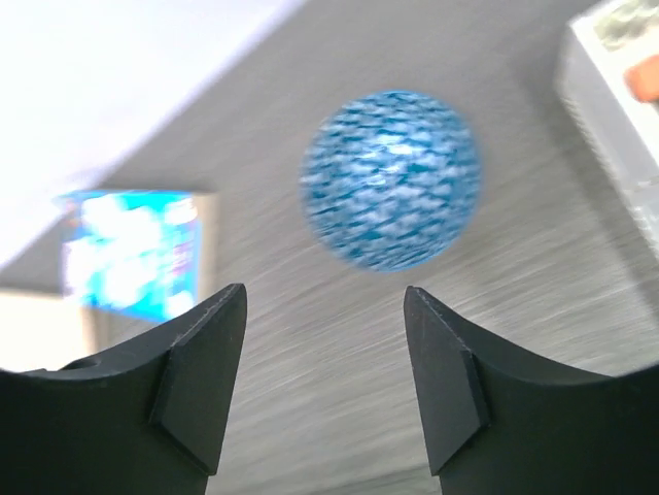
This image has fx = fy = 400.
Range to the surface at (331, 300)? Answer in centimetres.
~34.9cm
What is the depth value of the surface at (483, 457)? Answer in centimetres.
~7.3cm
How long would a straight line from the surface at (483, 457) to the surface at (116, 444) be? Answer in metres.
~0.063m
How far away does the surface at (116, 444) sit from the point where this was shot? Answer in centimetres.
~6.1cm
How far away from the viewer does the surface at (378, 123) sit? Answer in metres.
~0.282m
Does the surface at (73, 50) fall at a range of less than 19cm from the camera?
nope
